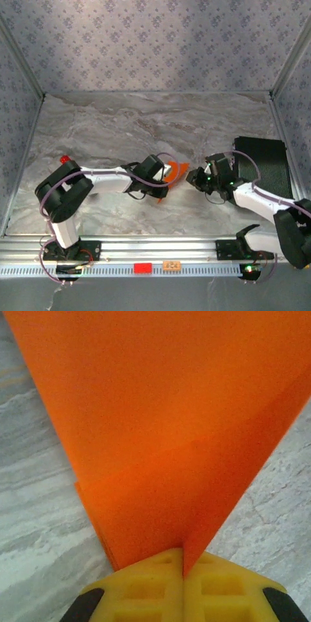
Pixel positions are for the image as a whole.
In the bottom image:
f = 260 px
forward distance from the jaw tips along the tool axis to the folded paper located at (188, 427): 1.9 cm
